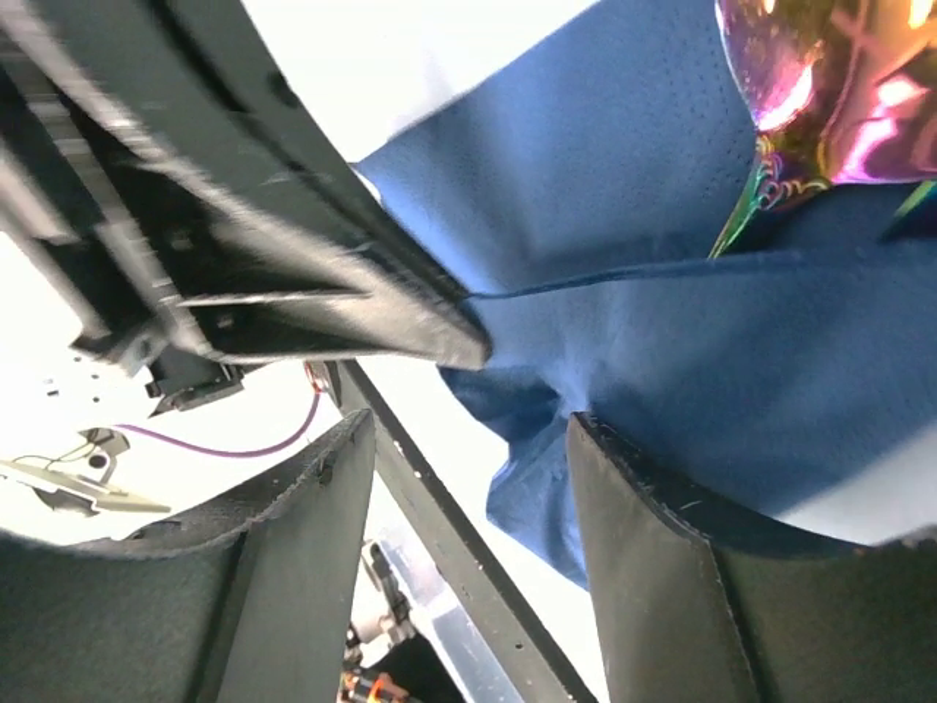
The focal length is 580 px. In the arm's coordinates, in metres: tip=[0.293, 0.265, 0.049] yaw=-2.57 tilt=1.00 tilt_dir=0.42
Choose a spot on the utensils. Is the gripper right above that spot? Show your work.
Utensils: pixel (820, 88)
Going straight down, the gripper lands at: (544, 383)
Error right in the picture ≈ 0.041 m
Error up in the picture ≈ 0.090 m
Picture right, in the arm's axes = (cos(yaw), sin(yaw)) = (cos(-2.57), sin(-2.57)) = (-0.841, -0.541)
Picture up, in the arm's axes = (-sin(yaw), cos(yaw)) = (0.541, -0.841)
Move = error right × picture right + error up × picture up = 0.041 × (-0.841, -0.541) + 0.090 × (0.541, -0.841) = (0.014, -0.098) m
Goal = tip + move = (0.293, 0.265) + (0.014, -0.098) = (0.307, 0.167) m
Length of the move = √(0.014² + (-0.098)²) = 0.099 m
Lined up (within 0.02 m)? 0.099 ≥ 0.02, so no
